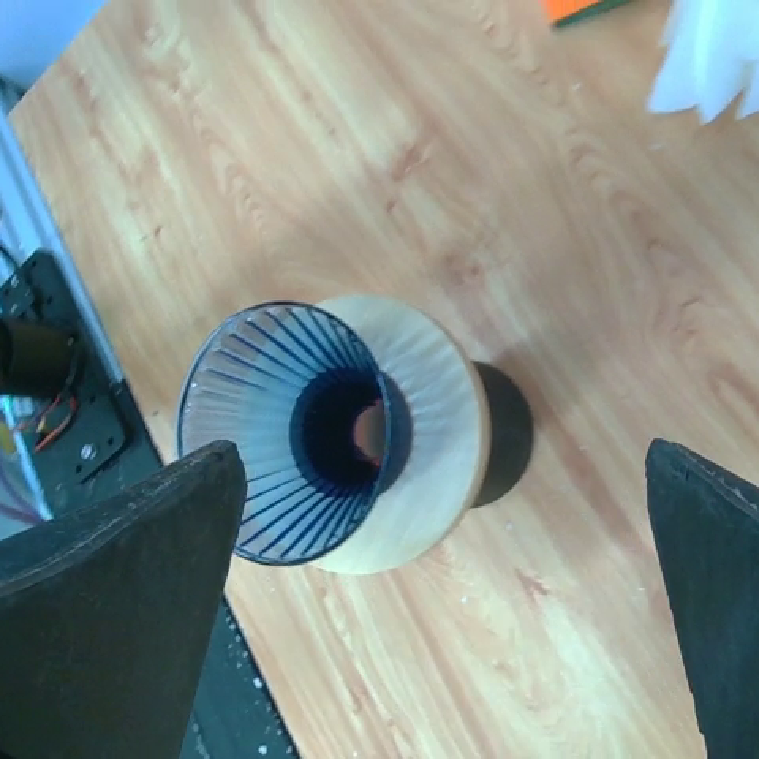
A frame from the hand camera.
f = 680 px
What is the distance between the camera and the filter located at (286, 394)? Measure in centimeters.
29.4

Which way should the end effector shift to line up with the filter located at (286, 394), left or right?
left

